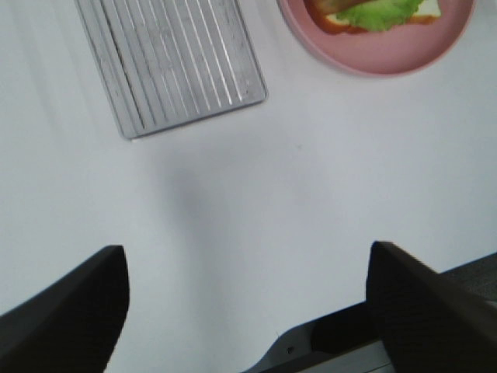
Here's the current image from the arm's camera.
(1) What's the planar correction from the current tool axis to the sandwich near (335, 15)?
A. 3.6 inches to the left; 3.1 inches up
B. 3.6 inches to the left; 3.1 inches down
C. 3.6 inches to the right; 3.1 inches up
D. 3.6 inches to the right; 3.1 inches down
Solution: C. 3.6 inches to the right; 3.1 inches up
(2) Could you tell me the side and height adjustment to line the gripper up with the plate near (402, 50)?
A. 6.6 inches to the left; 1.8 inches up
B. 6.6 inches to the right; 1.8 inches down
C. 6.6 inches to the left; 1.8 inches down
D. 6.6 inches to the right; 1.8 inches up
Solution: D. 6.6 inches to the right; 1.8 inches up
(3) How far to go forward till I'm level with the sandwich?
A. 11.9 inches
B. 7.5 inches
Solution: A. 11.9 inches
